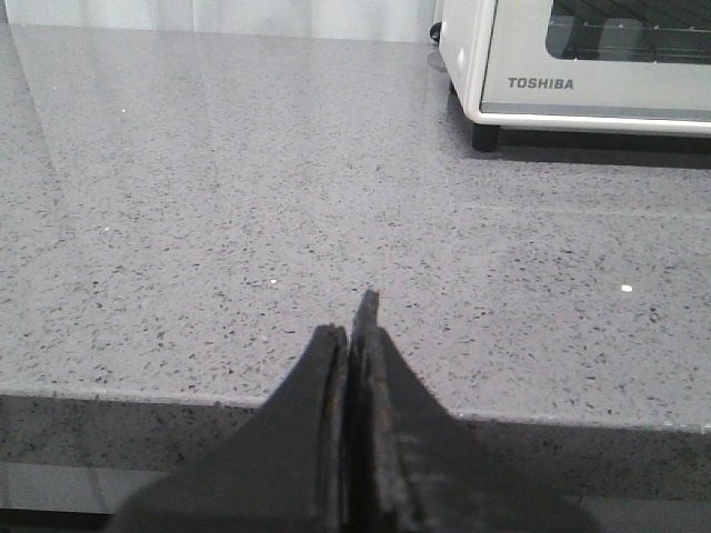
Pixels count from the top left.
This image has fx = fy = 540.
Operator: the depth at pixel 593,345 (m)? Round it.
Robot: 0.21
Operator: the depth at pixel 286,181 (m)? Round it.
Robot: 0.34
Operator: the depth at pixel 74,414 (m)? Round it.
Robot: 0.19
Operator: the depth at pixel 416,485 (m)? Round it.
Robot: 0.06
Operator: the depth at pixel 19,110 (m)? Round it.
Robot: 0.44
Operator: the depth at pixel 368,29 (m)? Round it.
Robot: 0.72
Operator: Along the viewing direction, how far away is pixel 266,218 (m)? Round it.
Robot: 0.29
